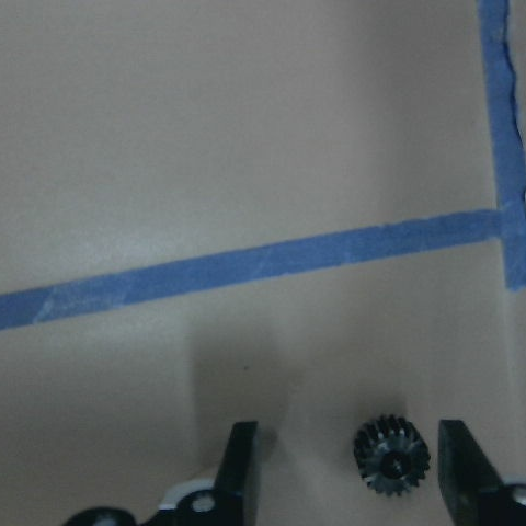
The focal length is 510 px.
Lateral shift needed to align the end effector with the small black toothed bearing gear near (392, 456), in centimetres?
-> right 1.3 cm
